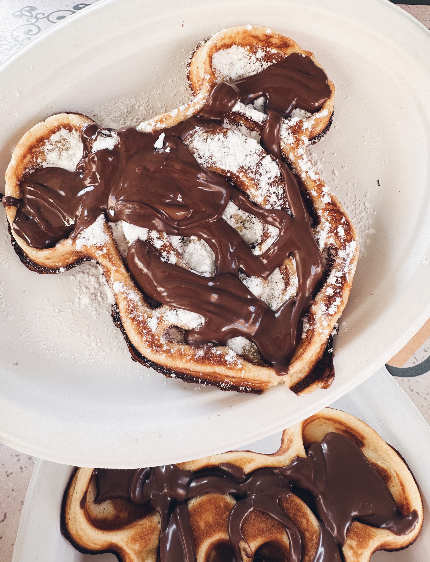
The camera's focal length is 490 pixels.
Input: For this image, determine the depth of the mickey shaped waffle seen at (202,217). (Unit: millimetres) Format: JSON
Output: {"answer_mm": 222}
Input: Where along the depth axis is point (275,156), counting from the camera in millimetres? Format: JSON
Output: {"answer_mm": 236}
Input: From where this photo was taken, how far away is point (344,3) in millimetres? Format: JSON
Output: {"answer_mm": 253}
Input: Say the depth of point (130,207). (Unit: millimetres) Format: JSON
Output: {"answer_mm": 221}
